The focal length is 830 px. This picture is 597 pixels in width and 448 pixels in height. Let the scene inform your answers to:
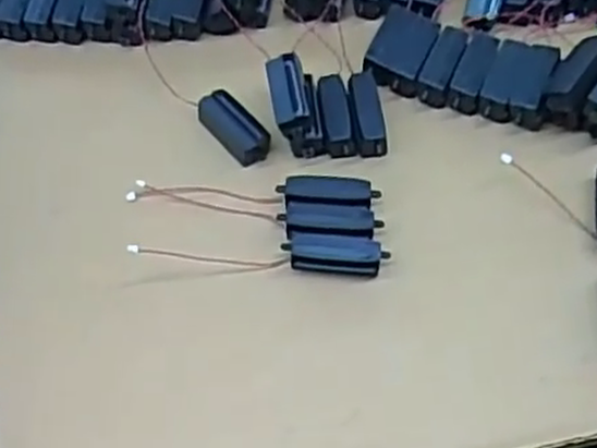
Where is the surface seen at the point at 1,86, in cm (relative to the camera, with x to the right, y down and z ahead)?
(-10.8, -5.0, 29.6)

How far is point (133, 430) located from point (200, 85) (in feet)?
0.399

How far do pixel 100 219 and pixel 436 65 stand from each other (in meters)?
0.124

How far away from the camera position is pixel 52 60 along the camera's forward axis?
11.87 inches

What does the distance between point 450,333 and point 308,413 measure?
1.92 inches

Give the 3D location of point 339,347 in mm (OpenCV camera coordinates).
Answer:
(12, 36, 249)

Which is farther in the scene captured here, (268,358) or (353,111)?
(353,111)

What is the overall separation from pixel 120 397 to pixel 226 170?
83 millimetres

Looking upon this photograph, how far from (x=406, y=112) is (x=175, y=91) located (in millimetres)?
81

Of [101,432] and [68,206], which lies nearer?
[101,432]

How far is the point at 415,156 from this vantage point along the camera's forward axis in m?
0.281

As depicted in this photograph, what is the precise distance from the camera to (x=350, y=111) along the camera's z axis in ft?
0.905

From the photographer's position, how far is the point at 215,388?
0.244 metres

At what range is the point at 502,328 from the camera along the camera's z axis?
0.253m

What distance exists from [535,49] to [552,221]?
0.200 ft

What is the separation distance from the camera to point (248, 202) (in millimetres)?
273

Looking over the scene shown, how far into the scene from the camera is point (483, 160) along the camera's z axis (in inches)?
11.03

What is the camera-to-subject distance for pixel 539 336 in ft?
0.828

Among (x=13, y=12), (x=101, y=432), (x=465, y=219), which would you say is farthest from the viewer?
(x=13, y=12)

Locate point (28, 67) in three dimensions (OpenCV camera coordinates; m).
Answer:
(-0.099, -0.058, 0.300)

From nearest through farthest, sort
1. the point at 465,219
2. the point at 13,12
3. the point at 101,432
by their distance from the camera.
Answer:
the point at 101,432, the point at 465,219, the point at 13,12

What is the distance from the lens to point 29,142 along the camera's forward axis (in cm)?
28.5

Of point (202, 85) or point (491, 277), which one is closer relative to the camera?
point (491, 277)
